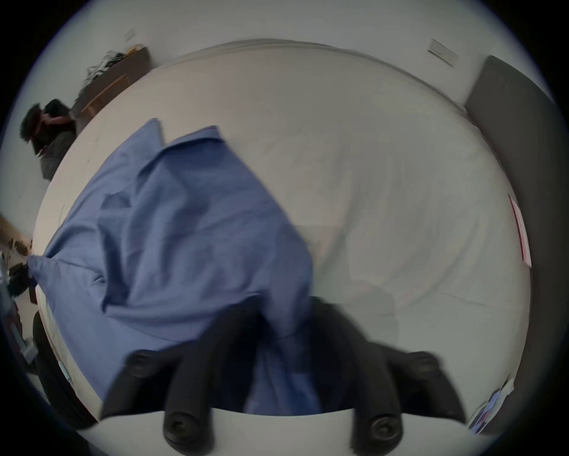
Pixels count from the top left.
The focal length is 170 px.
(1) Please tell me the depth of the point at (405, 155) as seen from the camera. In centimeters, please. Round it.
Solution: 17 centimeters.
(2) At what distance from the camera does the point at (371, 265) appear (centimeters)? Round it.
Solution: 12 centimeters.
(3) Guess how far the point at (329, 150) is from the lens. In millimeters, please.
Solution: 160 millimeters.
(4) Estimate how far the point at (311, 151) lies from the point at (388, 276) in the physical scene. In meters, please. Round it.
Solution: 0.14 meters.
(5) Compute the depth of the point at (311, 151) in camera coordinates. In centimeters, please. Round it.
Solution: 16 centimeters.
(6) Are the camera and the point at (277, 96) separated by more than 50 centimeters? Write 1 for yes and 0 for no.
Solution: 0
